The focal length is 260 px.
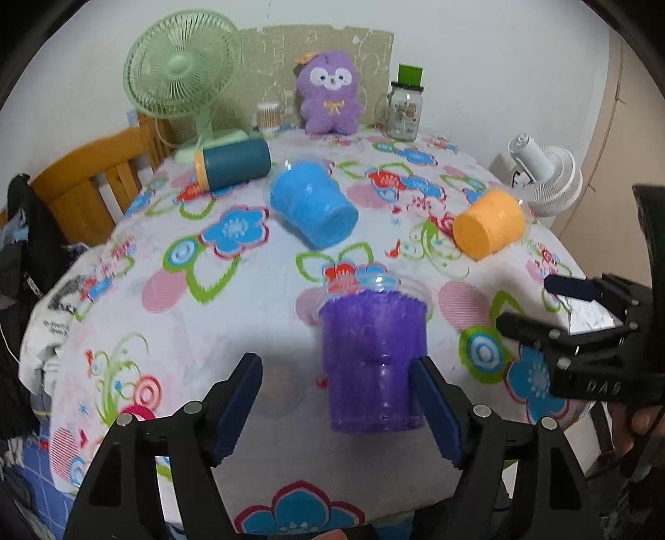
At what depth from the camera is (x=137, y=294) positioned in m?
0.207

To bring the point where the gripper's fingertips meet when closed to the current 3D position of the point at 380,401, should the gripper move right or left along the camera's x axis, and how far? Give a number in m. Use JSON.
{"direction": "right", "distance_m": 0.022}

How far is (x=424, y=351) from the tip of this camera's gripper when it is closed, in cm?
4.9

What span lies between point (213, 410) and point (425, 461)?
0.137 metres

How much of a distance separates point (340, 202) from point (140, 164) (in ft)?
2.149

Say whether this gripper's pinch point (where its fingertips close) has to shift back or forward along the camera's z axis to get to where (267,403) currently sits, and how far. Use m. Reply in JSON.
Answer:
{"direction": "forward", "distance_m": 0.026}

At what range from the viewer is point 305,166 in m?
0.229

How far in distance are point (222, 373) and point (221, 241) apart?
0.150m

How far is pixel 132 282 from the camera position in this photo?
21.6 centimetres

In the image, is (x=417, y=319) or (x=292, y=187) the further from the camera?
(x=292, y=187)

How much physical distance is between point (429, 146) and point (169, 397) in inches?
25.03

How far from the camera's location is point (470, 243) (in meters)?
0.244

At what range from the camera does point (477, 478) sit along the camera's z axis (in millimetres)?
43

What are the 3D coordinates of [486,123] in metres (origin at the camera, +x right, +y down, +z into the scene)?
(0.493, -0.541, 0.593)

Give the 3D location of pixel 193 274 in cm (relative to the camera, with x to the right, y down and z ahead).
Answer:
(-14.1, -1.5, 22.6)

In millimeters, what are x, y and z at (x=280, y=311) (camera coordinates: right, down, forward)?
(-44, 18, 204)

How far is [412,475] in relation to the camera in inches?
4.98

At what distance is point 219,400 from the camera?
0.256 feet

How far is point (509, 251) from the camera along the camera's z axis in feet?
0.880

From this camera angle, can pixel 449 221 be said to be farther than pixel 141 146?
No

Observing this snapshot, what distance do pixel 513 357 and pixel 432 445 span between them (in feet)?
0.361

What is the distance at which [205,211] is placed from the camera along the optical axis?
296mm

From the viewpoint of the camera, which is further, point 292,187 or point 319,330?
point 292,187

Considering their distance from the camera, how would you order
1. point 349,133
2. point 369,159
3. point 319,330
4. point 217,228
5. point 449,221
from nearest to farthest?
point 319,330
point 217,228
point 449,221
point 369,159
point 349,133

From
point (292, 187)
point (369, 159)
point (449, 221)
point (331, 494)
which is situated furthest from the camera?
point (369, 159)

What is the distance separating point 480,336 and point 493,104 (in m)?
0.814

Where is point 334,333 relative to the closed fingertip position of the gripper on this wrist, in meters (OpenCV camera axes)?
(0.000, -0.011, 0.005)
